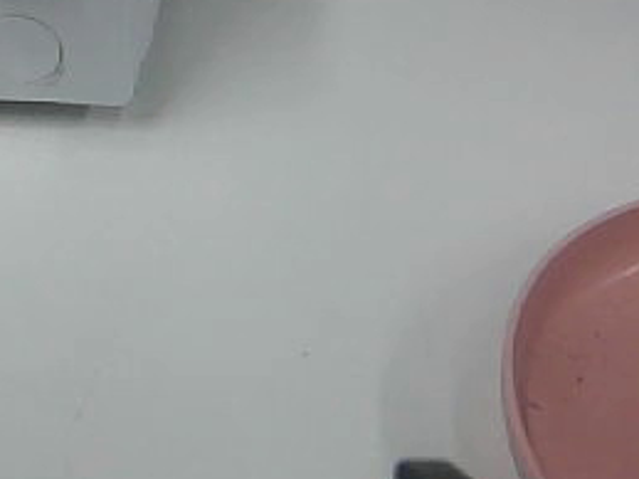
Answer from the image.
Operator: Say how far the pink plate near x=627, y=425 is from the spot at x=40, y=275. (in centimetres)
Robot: 22.0 centimetres
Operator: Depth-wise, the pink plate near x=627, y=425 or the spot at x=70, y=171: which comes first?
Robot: the pink plate near x=627, y=425
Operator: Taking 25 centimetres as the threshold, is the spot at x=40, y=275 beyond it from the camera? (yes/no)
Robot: yes
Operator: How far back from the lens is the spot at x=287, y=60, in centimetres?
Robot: 57.6 centimetres
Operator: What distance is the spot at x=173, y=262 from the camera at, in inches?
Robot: 19.1 inches
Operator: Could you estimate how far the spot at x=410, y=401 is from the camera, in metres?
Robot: 0.448 metres
